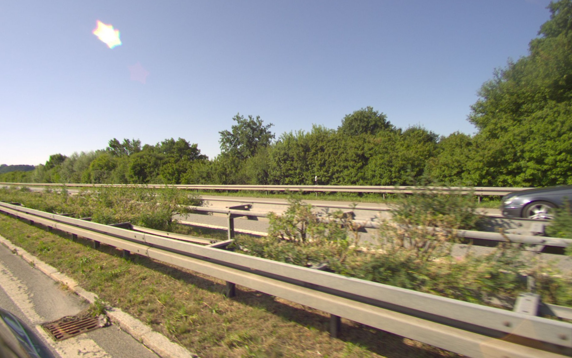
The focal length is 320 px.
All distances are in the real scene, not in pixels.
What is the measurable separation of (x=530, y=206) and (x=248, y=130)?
40.0 m

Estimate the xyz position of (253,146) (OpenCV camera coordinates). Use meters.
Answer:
(-4.44, -4.34, 42.57)

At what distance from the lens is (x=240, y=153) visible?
4649 centimetres

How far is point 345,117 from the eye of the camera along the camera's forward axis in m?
38.1

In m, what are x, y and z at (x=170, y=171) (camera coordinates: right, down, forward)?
(-12.64, -0.85, 34.09)

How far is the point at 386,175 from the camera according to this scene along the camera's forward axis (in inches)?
692

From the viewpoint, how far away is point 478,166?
14.5 meters

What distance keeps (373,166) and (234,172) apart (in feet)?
47.4

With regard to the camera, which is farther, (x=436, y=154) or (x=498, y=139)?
(x=436, y=154)

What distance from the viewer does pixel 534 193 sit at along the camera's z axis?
12002 mm

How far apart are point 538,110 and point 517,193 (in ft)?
18.2

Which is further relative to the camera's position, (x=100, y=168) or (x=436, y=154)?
(x=100, y=168)

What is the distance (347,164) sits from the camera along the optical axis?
62.7 ft

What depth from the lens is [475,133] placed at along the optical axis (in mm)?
19251

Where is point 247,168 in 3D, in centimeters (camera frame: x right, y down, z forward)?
(-364, -95, 2952)

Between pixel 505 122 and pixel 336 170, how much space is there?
8982 millimetres

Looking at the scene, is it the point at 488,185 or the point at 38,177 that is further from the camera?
the point at 38,177

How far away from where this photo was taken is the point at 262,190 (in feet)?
68.5

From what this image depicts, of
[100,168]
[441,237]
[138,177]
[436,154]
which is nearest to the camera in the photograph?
[441,237]

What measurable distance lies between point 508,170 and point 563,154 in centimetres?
194

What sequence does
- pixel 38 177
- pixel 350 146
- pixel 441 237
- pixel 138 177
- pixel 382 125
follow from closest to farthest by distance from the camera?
pixel 441 237, pixel 350 146, pixel 382 125, pixel 138 177, pixel 38 177

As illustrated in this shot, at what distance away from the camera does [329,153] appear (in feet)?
69.5

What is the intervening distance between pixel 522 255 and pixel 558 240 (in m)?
0.48
